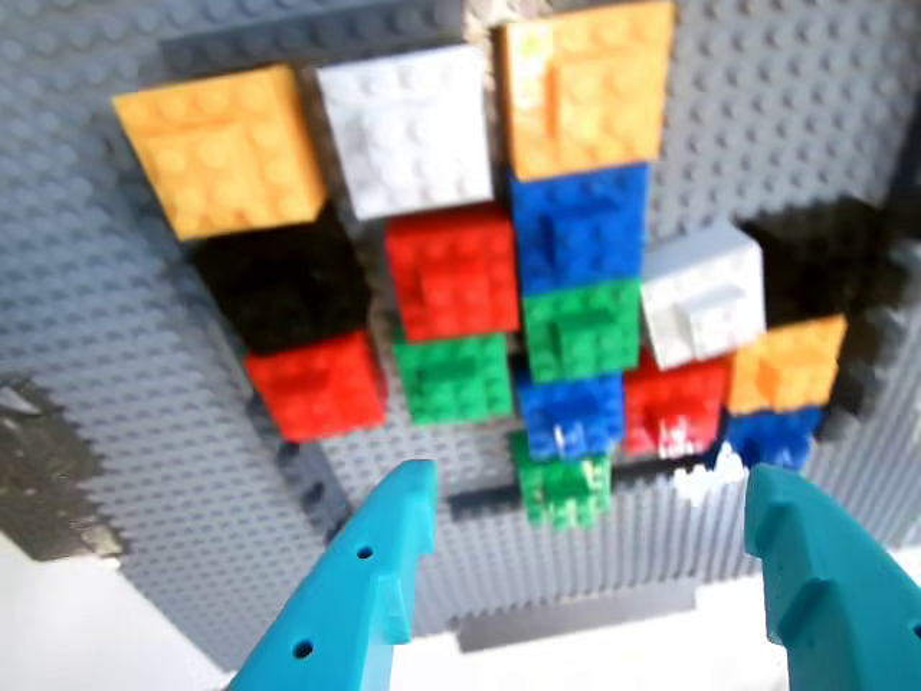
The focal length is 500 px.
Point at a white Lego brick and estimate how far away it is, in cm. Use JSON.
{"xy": [407, 115], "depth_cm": 9.7}
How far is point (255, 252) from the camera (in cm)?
11.2
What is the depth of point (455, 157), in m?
0.10
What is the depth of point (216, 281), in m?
0.12
